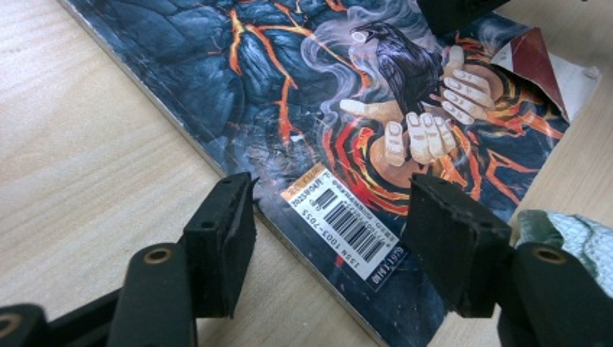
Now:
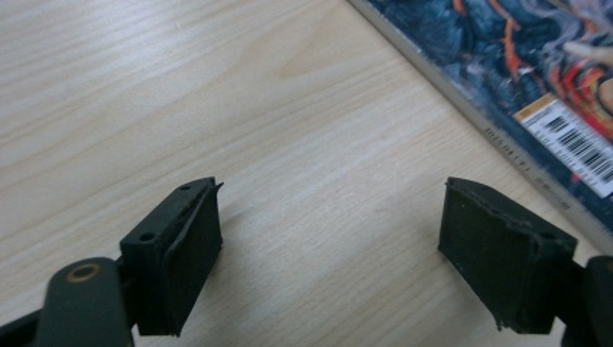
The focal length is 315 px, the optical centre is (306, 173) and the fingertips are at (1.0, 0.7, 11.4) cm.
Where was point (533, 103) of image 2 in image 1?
[302, 177]
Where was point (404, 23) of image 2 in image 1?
[167, 90]
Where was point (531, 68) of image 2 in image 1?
[303, 135]
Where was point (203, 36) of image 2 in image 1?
out of view
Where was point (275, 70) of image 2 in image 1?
out of view
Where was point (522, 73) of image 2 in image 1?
[294, 141]
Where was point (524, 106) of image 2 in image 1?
[292, 181]
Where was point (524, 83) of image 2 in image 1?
[294, 153]
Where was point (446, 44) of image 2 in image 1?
[213, 113]
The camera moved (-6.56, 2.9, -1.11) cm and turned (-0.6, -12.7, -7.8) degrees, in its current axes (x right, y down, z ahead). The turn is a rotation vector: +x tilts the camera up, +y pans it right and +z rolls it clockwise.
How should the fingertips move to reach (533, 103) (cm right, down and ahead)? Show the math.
Same point in image 1: (302, 177)
Lens distortion: small
Without the rotation = (302, 177) rotated by (0.6, 12.7, 7.8) degrees = (372, 178)
Parallax in x = 372 - 533 = -161 px
Pixels from centre = 372 - 306 = 66 px
Depth = (focal length × move right - pixels from centre × move ahead) / parallax = (315 × (-6.56) - 66 × (-1.11)) / (-161) = (-2066.4 - (-73.26)) / (-161) = -1993.14 / (-161) = 12.4 cm
Right of the camera = (x - centre x) × depth / focal length = (533 - 306) × 12.4 / 315 = 8.9 cm
Down from the camera = (y - centre y) × depth / focal length = (103 - 173) × 12.4 / 315 = -2.8 cm
From the fingertips = (right, down, depth) - fingertips = (8.9, -2.8, 12.4) - (1.0, 0.7, 11.4) = (7.9, -3.5, 1.0) cm
Between the fingers? no
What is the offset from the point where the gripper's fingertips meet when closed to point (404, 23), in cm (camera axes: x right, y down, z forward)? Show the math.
Same point in image 1: (167, 90)
Lens distortion: small
Without the rotation = (167, 90) rotated by (0.6, 12.7, 7.8) degrees = (255, 79)
Parallax in x = 255 - 404 = -149 px
Pixels from centre = 255 - 306 = -51 px
Depth = (focal length × move right - pixels from centre × move ahead) / parallax = (315 × (-6.56) - (-51) × (-1.11)) / (-149) = (-2066.4 - 56.61) / (-149) = -2123.01 / (-149) = 14.2 cm
Right of the camera = (x - centre x) × depth / focal length = (404 - 306) × 14.2 / 315 = 4.4 cm
Down from the camera = (y - centre y) × depth / focal length = (23 - 173) × 14.2 / 315 = -6.8 cm
From the fingertips = (right, down, depth) - fingertips = (4.4, -6.8, 14.2) - (1.0, 0.7, 11.4) = (3.4, -7.5, 2.8) cm
Between the fingers? no
